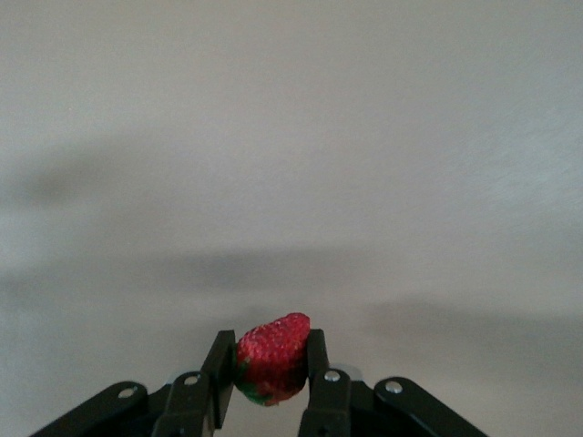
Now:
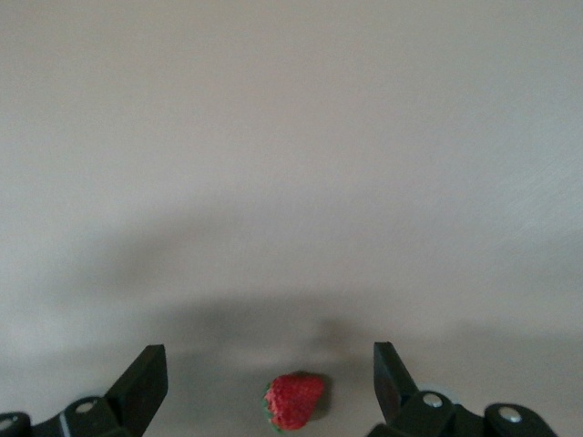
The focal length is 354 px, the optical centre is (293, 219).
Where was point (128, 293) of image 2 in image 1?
[105, 226]
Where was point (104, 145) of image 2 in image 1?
[84, 89]
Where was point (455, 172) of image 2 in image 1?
[390, 137]
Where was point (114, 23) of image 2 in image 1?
out of view
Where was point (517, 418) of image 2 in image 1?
on the gripper
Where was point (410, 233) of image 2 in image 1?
[346, 188]
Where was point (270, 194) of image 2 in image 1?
[230, 145]
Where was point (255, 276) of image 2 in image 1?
[214, 217]
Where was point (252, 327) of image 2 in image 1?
[209, 261]
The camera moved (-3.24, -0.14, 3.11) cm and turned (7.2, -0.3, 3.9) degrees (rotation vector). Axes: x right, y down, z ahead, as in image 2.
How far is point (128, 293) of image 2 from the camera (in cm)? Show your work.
Match in image 1: (105, 226)
Lens distortion: small
With the camera's turn undone = (105, 226) rotated by (-7.2, 0.3, -3.9) degrees = (107, 284)
Parallax in x = 107 - 128 = -21 px
Pixels from centre = 107 - 293 = -186 px
Depth = (focal length * move right - pixels from centre * move ahead) / parallax = (354 * (-3.24) - (-186) * 3.11) / (-21) = (-1146.96 - (-578.46)) / (-21) = -568.5 / (-21) = 27.1 cm
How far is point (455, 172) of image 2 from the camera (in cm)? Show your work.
Match in image 1: (390, 137)
Lens distortion: small
With the camera's turn undone = (390, 137) rotated by (-7.2, 0.3, -3.9) degrees = (386, 176)
Parallax in x = 386 - 455 = -69 px
Pixels from centre = 386 - 293 = 93 px
Depth = (focal length * move right - pixels from centre * move ahead) / parallax = (354 * (-3.24) - 93 * 3.11) / (-69) = (-1146.96 - 289.23) / (-69) = -1436.19 / (-69) = 20.8 cm
